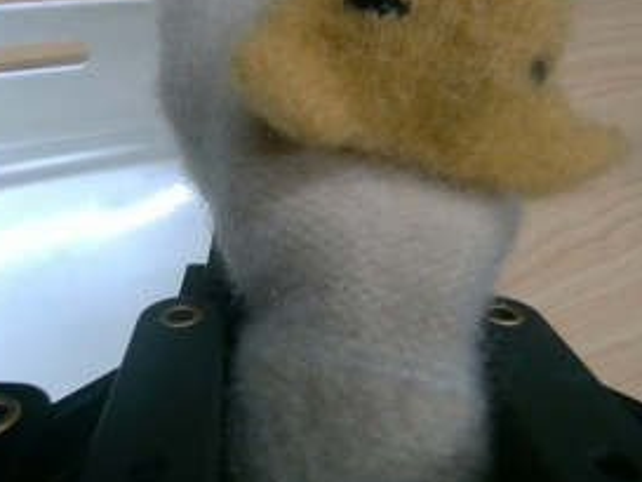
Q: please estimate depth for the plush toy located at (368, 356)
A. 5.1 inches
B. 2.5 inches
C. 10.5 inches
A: B
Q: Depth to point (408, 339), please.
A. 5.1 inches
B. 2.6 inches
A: B
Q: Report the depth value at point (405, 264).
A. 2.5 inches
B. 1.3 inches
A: A
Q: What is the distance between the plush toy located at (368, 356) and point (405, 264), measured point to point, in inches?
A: 0.5 inches
